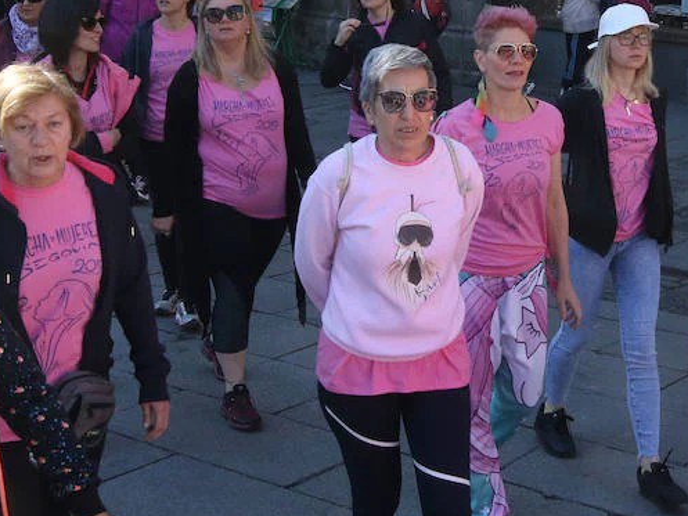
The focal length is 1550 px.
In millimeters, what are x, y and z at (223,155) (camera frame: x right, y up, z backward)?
(-479, 407, -6186)

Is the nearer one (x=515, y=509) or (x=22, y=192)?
(x=22, y=192)

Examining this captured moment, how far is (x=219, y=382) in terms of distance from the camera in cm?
688

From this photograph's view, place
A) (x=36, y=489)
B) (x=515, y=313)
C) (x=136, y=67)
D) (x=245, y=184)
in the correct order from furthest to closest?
(x=136, y=67) > (x=245, y=184) > (x=515, y=313) > (x=36, y=489)

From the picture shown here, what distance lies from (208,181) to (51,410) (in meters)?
3.19

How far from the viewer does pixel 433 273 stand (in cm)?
398

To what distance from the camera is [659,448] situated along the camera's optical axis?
606 cm

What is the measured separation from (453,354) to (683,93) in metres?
11.4

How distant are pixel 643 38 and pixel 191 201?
191 centimetres

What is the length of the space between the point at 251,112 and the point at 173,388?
1.36 metres

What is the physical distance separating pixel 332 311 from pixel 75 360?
68 cm

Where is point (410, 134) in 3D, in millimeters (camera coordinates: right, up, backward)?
(169, 315, -4004)

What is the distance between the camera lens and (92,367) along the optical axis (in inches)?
157

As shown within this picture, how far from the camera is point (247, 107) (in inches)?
243

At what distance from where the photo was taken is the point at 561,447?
5.96 m

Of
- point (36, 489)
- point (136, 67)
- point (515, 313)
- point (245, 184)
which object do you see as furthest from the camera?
point (136, 67)

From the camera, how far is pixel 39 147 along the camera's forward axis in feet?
12.5

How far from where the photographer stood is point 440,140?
164 inches

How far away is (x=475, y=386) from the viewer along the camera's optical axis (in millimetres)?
4850

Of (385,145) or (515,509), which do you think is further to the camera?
(515,509)

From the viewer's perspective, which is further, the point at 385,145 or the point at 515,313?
the point at 515,313

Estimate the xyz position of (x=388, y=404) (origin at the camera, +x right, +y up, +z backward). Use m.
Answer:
(0.11, -0.38, -3.99)

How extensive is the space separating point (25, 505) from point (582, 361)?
416cm
